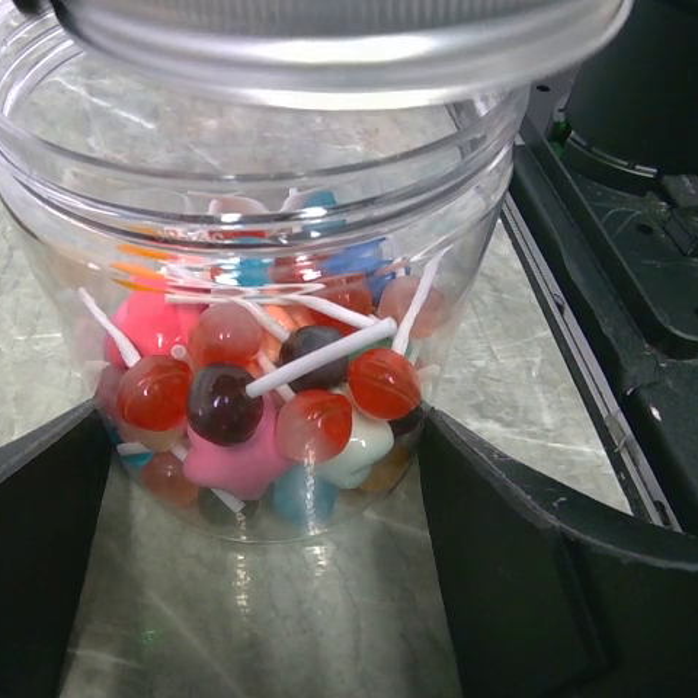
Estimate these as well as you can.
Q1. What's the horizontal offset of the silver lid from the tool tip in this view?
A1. Right by 0.7 cm.

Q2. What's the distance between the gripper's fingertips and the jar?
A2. Around 7.8 cm.

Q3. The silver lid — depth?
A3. Around 5.9 cm.

